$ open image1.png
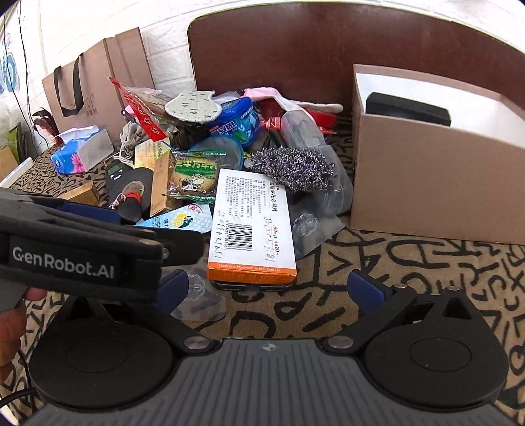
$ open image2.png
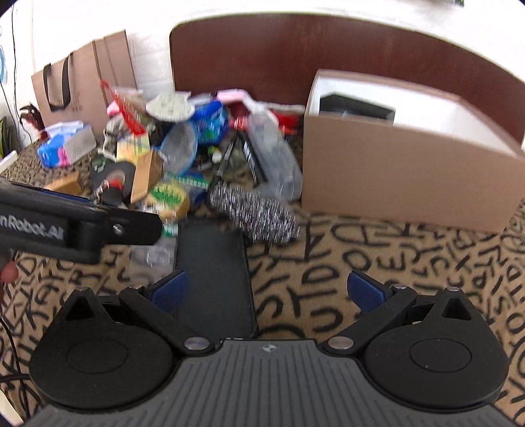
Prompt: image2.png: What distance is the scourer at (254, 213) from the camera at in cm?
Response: around 22.5 centimeters

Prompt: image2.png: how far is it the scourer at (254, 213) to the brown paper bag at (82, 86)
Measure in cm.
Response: around 52.4 centimeters

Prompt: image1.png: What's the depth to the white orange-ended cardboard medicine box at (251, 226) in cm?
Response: around 20.4 centimeters

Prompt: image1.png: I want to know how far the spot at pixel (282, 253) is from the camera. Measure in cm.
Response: around 19.1 centimeters

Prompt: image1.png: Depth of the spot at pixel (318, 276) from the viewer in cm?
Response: around 18.9 centimeters

